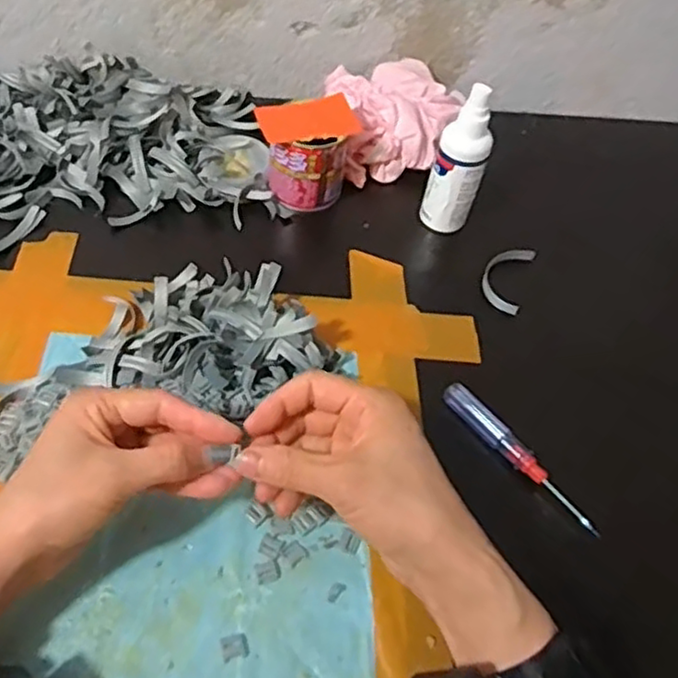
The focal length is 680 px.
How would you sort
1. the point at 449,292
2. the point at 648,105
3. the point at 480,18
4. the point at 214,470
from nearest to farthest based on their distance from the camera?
1. the point at 214,470
2. the point at 449,292
3. the point at 480,18
4. the point at 648,105

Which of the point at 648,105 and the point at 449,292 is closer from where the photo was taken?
the point at 449,292

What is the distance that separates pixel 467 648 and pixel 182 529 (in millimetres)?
169

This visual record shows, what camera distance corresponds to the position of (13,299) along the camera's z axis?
487mm

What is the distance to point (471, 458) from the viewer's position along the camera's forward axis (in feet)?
1.55

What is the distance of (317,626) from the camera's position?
0.39m

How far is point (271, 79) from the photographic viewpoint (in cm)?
65.9

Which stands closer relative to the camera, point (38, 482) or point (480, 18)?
point (38, 482)

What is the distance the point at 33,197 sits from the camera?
54.2cm

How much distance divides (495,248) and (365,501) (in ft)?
1.01

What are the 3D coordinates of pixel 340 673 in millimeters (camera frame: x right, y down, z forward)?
(-1, 175, 374)

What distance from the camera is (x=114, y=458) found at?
1.083ft

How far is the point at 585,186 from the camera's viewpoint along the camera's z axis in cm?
64.7

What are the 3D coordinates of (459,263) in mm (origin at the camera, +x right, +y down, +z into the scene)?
(98, -65, 573)

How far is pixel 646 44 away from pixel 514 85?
4.69 inches

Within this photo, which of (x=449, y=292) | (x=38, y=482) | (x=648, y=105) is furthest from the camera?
(x=648, y=105)

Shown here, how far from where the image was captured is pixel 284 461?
357mm

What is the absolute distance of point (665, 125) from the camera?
711 millimetres

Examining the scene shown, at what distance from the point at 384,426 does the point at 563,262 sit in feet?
0.98

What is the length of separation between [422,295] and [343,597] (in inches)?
9.41

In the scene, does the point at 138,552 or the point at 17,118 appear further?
the point at 17,118

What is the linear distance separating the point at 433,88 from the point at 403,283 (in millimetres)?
201

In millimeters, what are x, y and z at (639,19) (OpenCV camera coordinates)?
(273, -294, 629)
